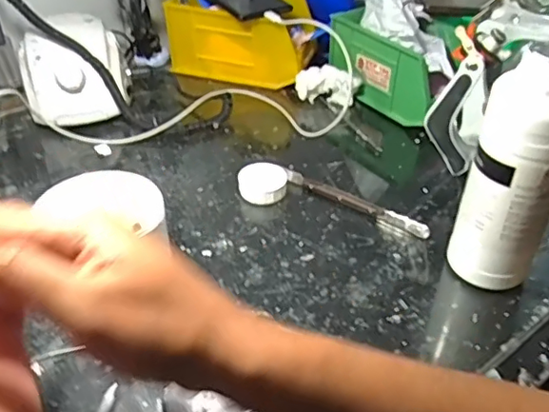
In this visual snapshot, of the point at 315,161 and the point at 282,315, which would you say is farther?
the point at 315,161

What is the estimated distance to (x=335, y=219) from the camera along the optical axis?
528 mm

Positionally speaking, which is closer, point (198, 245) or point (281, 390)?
point (281, 390)

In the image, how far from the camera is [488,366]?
39.1 centimetres

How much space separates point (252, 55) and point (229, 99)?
8.2cm

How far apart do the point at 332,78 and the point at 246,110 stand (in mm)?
109

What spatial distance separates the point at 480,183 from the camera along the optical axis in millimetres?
409

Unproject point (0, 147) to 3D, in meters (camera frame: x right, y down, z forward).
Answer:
(-0.283, -0.059, 0.621)

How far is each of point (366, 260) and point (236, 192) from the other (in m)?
0.149

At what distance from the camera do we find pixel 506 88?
1.253ft

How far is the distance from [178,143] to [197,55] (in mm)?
163

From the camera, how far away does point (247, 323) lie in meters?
0.254

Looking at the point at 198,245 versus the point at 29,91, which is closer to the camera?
the point at 198,245

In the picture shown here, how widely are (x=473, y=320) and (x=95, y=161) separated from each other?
0.414m

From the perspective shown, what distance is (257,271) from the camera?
47.1cm

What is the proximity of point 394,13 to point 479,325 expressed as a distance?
14.46 inches

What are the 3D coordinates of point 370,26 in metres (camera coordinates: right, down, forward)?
(0.114, -0.210, 0.671)

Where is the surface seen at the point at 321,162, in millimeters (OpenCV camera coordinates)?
(52, -47, 615)

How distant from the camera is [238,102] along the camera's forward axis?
2.270 ft

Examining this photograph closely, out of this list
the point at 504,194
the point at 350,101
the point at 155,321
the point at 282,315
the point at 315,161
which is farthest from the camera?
the point at 350,101

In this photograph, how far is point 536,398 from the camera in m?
0.279

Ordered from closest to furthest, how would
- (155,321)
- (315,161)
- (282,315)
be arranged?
(155,321) → (282,315) → (315,161)

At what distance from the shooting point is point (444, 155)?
57.2 centimetres
